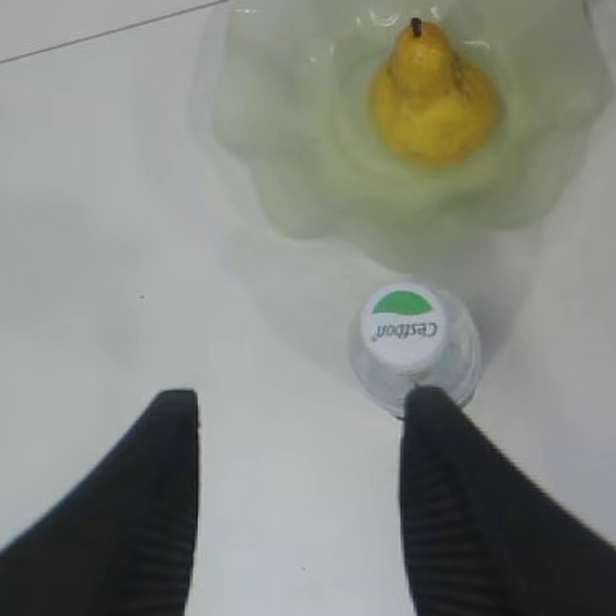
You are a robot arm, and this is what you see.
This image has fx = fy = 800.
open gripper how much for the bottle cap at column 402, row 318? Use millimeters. About 32 mm
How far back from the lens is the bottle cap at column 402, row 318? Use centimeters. About 29 cm
